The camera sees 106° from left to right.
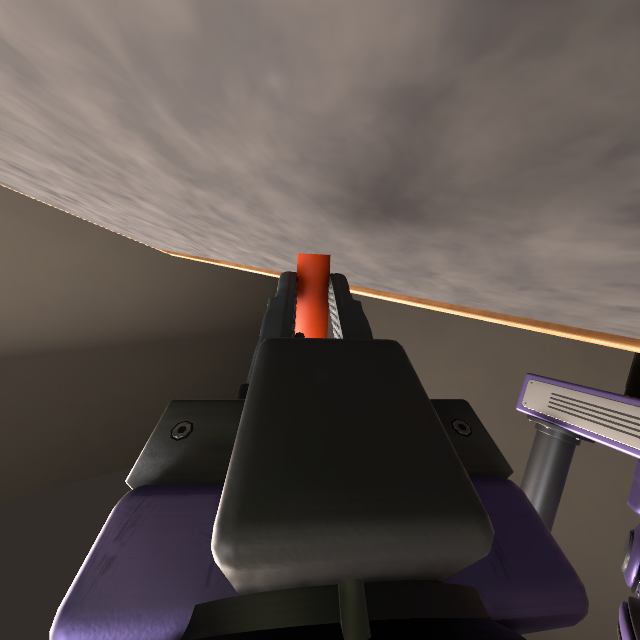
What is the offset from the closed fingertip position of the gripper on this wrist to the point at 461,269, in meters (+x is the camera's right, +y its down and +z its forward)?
(0.116, -0.014, 0.021)

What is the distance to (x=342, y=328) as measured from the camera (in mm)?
110

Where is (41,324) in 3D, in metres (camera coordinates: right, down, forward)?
(-1.568, 0.025, 1.347)

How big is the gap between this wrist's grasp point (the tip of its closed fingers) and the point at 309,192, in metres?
0.057

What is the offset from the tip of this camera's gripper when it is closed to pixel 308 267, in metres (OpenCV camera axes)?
(-0.002, -0.008, -0.015)

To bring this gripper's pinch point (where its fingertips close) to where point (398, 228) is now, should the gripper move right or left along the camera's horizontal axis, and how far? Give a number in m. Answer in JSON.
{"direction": "right", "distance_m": 0.057}

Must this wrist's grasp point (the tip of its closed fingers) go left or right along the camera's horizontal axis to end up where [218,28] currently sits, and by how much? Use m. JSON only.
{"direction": "left", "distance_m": 0.027}

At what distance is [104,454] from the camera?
175.1 centimetres

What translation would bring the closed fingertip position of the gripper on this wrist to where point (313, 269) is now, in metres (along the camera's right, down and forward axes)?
(0.001, -0.007, -0.015)

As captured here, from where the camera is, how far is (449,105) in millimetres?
75

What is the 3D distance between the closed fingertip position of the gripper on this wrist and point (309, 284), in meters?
0.013

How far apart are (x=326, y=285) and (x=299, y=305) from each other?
0.022 meters

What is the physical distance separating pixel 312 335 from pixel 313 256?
5.2cm

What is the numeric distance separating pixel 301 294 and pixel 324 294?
0.050ft

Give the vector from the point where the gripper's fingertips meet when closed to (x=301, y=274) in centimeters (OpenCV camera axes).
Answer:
(-0.7, -0.4, -1.1)

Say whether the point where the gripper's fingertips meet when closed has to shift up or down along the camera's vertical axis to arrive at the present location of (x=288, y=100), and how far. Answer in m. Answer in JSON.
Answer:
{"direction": "up", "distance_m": 0.059}

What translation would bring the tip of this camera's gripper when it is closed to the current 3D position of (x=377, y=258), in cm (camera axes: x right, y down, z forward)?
(5.9, -3.2, 5.7)

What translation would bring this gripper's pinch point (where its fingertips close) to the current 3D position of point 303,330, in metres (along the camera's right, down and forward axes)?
(-0.006, 0.033, -0.004)

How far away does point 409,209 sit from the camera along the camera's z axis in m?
0.134

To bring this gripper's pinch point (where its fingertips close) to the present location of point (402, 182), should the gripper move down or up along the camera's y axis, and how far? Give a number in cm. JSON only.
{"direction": "up", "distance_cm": 4.1}
